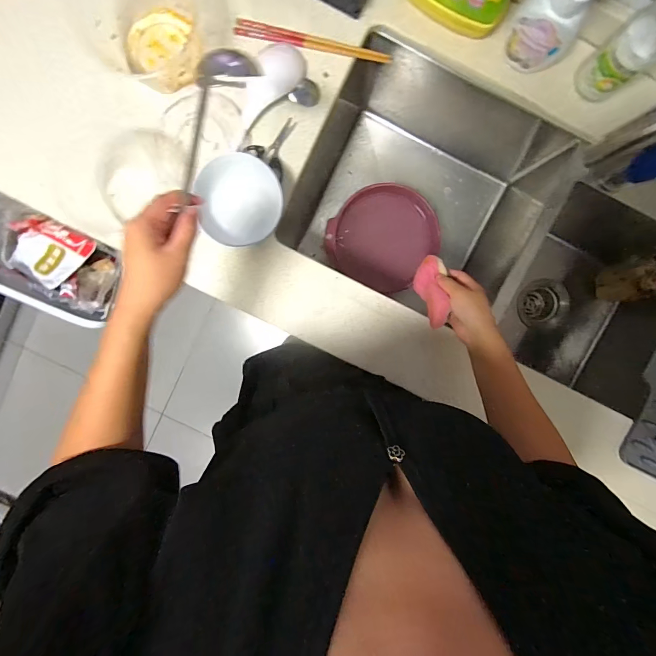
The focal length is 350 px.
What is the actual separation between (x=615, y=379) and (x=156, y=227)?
0.868 metres

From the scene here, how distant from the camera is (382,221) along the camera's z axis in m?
0.705

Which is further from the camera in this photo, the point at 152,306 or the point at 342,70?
the point at 342,70

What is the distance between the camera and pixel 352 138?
75.4 centimetres

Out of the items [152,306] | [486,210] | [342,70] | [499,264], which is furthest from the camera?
[486,210]

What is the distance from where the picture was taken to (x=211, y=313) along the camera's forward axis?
1.257 meters

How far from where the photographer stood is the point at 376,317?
56.0 cm

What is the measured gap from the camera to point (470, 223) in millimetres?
772

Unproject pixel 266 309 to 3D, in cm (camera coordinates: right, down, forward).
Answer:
(-9.9, -2.9, 56.5)

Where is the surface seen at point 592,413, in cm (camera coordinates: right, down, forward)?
(43.3, 13.9, 57.6)

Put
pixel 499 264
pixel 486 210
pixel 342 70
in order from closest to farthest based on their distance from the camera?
1. pixel 342 70
2. pixel 499 264
3. pixel 486 210

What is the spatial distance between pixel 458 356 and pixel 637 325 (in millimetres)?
422

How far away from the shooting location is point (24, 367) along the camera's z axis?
1445mm

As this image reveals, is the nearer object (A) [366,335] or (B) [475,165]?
(A) [366,335]

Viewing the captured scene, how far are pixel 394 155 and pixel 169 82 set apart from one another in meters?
0.449

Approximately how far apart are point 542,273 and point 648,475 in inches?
16.71

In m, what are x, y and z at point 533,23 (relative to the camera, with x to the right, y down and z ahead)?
(0.266, -0.394, 0.465)

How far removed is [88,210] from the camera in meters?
0.546

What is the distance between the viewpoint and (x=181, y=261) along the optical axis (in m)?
0.334

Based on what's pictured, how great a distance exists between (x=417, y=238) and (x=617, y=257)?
15.71 inches

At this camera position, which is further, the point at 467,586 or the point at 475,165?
the point at 475,165

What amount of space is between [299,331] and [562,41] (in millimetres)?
533

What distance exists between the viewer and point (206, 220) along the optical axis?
50.3 centimetres
